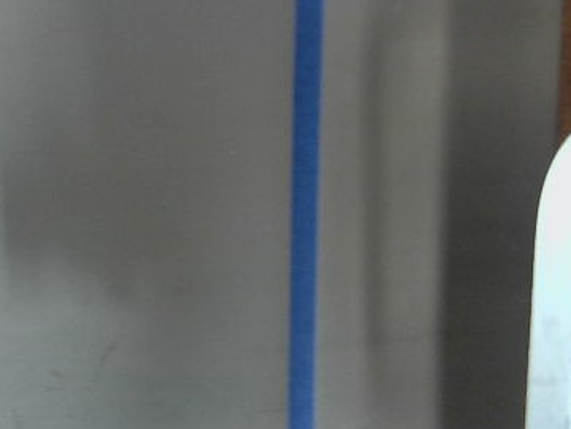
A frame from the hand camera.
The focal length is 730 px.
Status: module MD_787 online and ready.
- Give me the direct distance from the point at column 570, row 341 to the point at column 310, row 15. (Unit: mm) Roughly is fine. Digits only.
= 152
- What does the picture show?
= A close view of a dull grey, metallic-looking surface with a vertical blue stripe, and a pale rounded object at the right edge.
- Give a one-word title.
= Stripe
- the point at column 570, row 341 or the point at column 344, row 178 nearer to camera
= point at column 570, row 341
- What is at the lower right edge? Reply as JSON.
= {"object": "pale object with a rounded corner"}
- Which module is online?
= The module online is MD_787.
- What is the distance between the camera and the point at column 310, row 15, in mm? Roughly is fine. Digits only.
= 251
